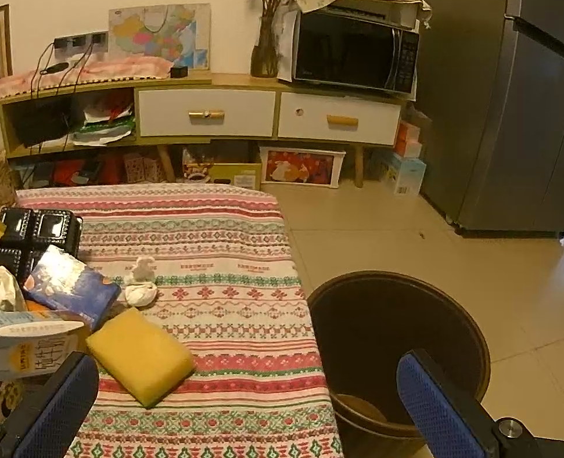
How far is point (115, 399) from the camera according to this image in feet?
0.84

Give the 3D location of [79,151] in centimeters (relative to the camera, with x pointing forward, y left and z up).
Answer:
(114.3, 73.4, 29.7)

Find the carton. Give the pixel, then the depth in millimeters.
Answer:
(15,352), 204 millimeters

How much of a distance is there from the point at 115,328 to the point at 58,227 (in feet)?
0.49

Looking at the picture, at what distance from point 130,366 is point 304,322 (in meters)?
0.19

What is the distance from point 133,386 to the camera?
0.815ft

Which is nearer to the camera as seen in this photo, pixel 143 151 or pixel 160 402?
pixel 160 402

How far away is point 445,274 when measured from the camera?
1.02m

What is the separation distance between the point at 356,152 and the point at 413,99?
316 mm

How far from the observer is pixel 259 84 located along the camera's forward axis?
1174mm

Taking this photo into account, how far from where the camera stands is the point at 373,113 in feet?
4.14

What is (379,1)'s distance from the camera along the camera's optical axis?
0.97m

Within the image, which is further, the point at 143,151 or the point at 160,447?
the point at 143,151

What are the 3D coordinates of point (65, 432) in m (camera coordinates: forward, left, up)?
(0.069, 0.056, -0.053)

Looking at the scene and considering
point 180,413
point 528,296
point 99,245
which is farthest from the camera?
point 528,296

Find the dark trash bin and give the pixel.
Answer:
(399, 354)

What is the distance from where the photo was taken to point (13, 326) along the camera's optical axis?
8.14 inches

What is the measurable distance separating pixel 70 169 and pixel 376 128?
3.767 feet

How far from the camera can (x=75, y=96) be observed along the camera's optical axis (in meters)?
1.12
